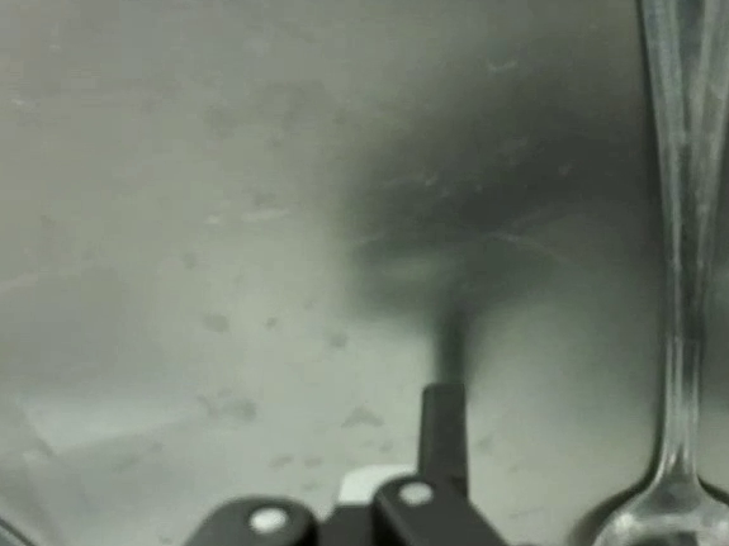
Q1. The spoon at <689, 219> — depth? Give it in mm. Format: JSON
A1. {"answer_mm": 166}

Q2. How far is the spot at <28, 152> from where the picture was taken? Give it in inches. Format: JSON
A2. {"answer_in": 6.8}

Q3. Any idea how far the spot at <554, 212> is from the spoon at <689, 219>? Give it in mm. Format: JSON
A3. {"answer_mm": 25}

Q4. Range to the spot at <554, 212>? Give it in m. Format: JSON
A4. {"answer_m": 0.168}

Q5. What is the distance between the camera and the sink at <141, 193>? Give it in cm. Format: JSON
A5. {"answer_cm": 17.4}

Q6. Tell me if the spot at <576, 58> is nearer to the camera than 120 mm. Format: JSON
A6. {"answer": false}

